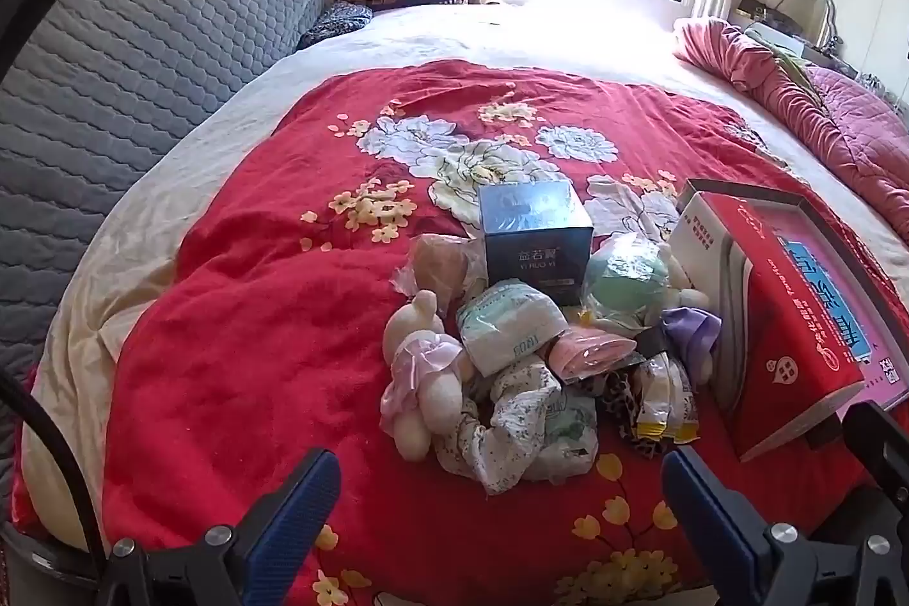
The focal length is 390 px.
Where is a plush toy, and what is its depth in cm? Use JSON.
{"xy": [420, 402], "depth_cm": 19.0}
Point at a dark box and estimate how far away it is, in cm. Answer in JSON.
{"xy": [538, 229], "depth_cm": 25.1}
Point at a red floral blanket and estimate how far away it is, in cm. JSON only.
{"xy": [257, 362], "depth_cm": 23.8}
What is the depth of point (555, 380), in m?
0.196
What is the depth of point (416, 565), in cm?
18.9
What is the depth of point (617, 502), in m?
0.210
